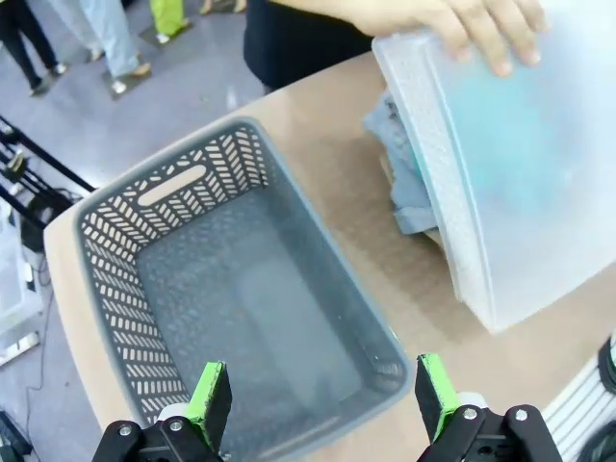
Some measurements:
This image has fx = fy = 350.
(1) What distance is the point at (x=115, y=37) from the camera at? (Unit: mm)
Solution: 1439 mm from the camera.
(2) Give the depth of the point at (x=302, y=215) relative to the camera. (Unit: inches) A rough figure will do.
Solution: It's about 13 in away.
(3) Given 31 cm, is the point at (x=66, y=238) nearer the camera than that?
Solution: no
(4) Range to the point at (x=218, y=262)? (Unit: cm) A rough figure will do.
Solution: 41 cm from the camera.
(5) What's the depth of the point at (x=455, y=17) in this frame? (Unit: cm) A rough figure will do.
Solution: Close to 18 cm.
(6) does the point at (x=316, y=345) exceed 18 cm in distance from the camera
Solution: yes
